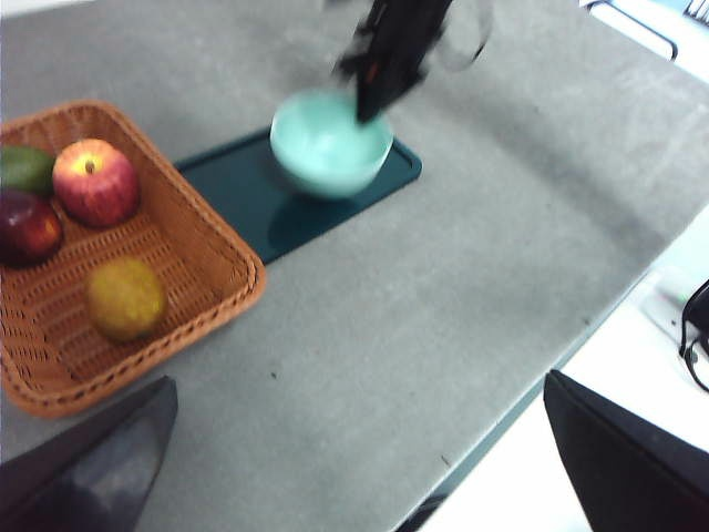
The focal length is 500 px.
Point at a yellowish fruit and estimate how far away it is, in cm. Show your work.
Position in the image: (127, 297)
Opposite edges: (112, 259), (138, 337)
Size in the image = √((138 − 112)² + (337 − 259)²) = 82 px
Real size ≈ 6.7 cm
Distance = focal length × real size ÷ size in the image = 500 × 6.7 ÷ 82 = 40.9 cm
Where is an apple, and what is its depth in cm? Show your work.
Position in the image: (95, 183)
Opposite edges: (64, 207), (128, 159)
Size in the image = √((128 − 64)² + (207 − 159)²) = 80 px
Real size ≈ 6.7 cm
Distance = focal length × real size ÷ size in the image = 500 × 6.7 ÷ 80 = 41.9 cm
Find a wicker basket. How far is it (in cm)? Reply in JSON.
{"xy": [212, 227], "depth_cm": 43.3}
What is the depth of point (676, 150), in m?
0.73
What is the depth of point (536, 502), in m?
0.41
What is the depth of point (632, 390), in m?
0.48
